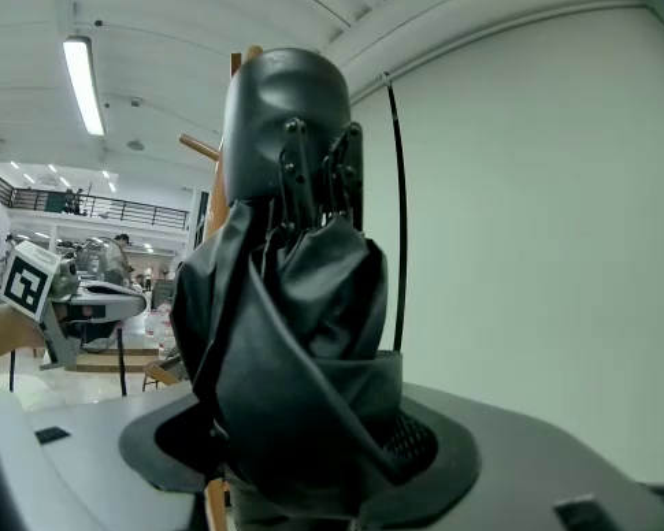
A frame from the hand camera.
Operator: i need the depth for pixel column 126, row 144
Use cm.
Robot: roughly 176.3cm
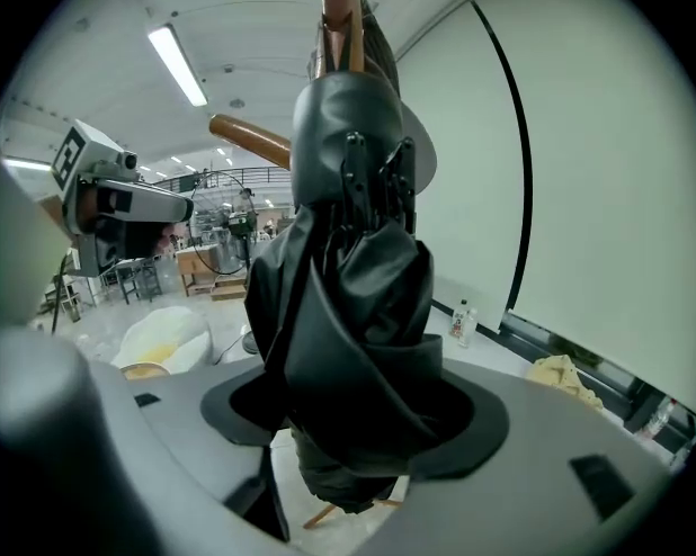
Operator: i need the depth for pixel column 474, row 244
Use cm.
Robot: roughly 77.1cm
